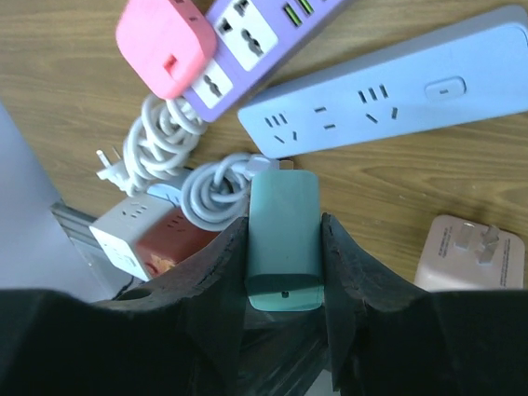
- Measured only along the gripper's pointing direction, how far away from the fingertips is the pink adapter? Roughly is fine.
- ~12 centimeters.
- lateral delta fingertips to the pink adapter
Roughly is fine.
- Left by 8 centimeters.
